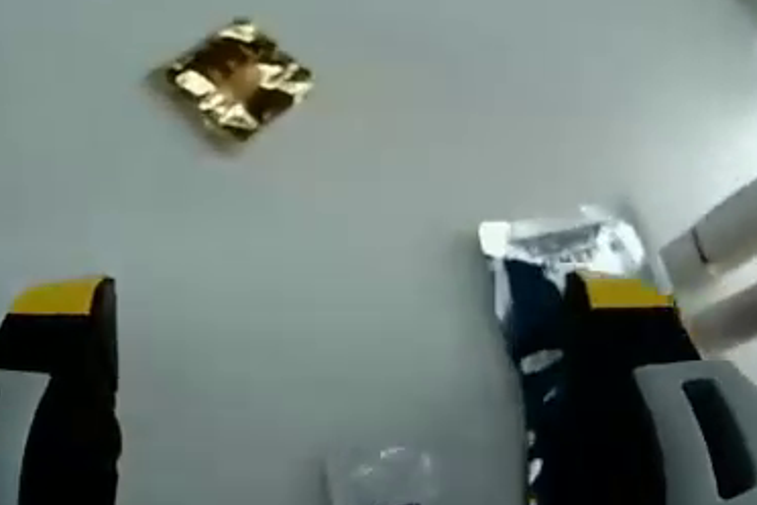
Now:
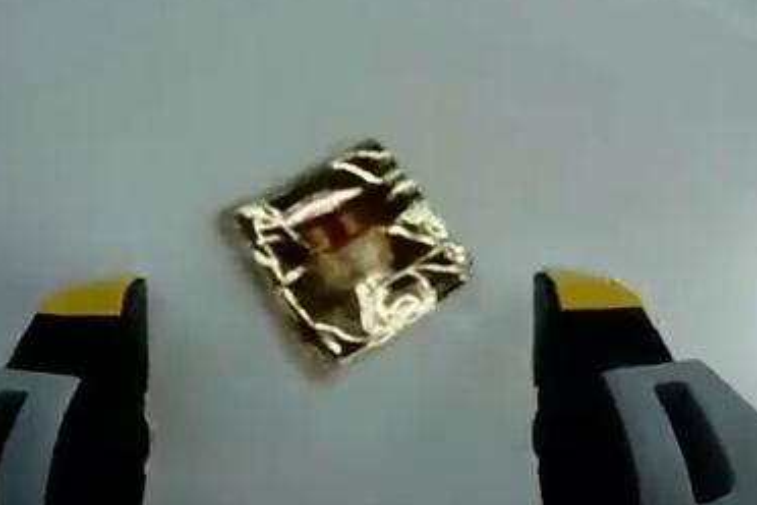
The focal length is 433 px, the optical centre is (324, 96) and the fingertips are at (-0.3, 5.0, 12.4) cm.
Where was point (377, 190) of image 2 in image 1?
[249, 44]
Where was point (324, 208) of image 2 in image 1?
[218, 57]
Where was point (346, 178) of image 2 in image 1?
[229, 40]
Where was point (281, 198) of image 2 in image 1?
[188, 60]
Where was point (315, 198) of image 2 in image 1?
[211, 53]
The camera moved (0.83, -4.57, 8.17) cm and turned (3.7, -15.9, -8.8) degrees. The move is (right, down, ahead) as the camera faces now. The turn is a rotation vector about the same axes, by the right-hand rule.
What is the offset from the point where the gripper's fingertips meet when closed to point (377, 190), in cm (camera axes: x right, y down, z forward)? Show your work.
Match in image 1: (249, 44)
Lens distortion: small
Without the rotation = (249, 44) rotated by (-3.7, 15.9, 8.8) degrees = (376, 71)
Shift in y = 71 − 190 = -119 px
Pixels from centre = 71 − 96 = -25 px
Depth = (focal length × move down − pixels from centre × move ahead) ÷ shift = (433 × (-4.57) − (-25) × 8.17) ÷ (-119) = (-1978.81 − (-204.25)) ÷ (-119) = -1774.56 ÷ (-119) = 14.9 cm
Right of the camera = (x − centre x) × depth ÷ focal length = (377 − 324) × 14.9 ÷ 433 = 1.8 cm
Down from the camera = (y − centre y) × depth ÷ focal length = (190 − 96) × 14.9 ÷ 433 = 3.2 cm
Offset = (right, down, depth) − fingertips = (1.8, 3.2, 14.9) − (-0.3, 5.0, 12.4) = (2.1, -1.8, 2.5) cm
Between the fingers? no
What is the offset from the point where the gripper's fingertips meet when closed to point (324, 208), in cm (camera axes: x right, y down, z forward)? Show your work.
Match in image 1: (218, 57)
Lens distortion: small
Without the rotation = (218, 57) rotated by (-3.7, 15.9, 8.8) degrees = (345, 80)
Shift in y = 80 − 208 = -128 px
Pixels from centre = 80 − 96 = -16 px
Depth = (focal length × move down − pixels from centre × move ahead) ÷ shift = (433 × (-4.57) − (-16) × 8.17) ÷ (-128) = (-1978.81 − (-130.72)) ÷ (-128) = -1848.09 ÷ (-128) = 14.4 cm
Right of the camera = (x − centre x) × depth ÷ focal length = (324 − 324) × 14.4 ÷ 433 = 0.0 cm
Down from the camera = (y − centre y) × depth ÷ focal length = (208 − 96) × 14.4 ÷ 433 = 3.7 cm
Offset = (right, down, depth) − fingertips = (0.0, 3.7, 14.4) − (-0.3, 5.0, 12.4) = (0.3, -1.3, 2.0) cm
Between the fingers? no
